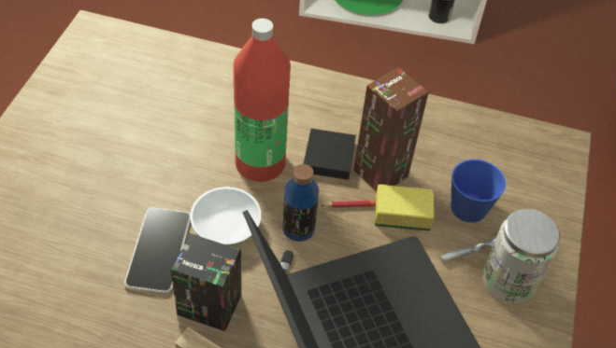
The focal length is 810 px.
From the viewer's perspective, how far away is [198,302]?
3.794ft

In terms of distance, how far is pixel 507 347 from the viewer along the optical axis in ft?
3.968

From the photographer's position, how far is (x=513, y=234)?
116.5 cm

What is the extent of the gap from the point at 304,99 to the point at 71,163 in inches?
17.23

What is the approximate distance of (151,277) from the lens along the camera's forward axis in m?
1.240

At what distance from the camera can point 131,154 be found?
140.2 cm

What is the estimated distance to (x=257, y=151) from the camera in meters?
1.318

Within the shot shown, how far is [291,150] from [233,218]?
0.181 m

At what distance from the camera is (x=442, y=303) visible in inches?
48.67

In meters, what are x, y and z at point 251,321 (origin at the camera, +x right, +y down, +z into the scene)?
(-0.084, 0.222, 1.212)

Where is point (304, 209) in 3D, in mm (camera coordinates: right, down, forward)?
(-6, 55, 1239)

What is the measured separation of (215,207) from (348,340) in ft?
1.043

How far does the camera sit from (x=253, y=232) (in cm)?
106.0

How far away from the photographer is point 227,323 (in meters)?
1.197

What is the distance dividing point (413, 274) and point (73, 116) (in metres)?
0.671

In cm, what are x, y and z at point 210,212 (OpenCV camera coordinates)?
(-16.0, 6.3, 132.6)
